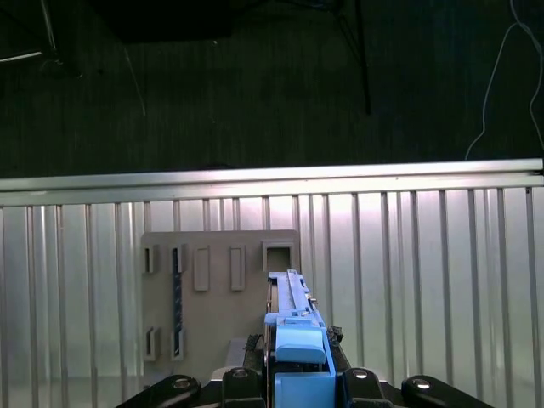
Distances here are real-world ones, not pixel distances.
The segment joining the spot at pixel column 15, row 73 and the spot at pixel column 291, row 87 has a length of one hundred four centimetres.
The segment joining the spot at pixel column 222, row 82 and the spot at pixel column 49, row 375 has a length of one hundred eight centimetres.
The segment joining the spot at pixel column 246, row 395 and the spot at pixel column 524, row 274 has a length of fifty centimetres.
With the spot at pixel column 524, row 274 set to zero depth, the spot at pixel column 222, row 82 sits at eighty-one centimetres.
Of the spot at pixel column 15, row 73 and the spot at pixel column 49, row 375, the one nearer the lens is the spot at pixel column 49, row 375.
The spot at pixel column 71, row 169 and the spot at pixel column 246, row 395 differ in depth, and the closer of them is the spot at pixel column 246, row 395.
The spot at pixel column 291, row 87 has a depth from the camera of one hundred twenty-seven centimetres.
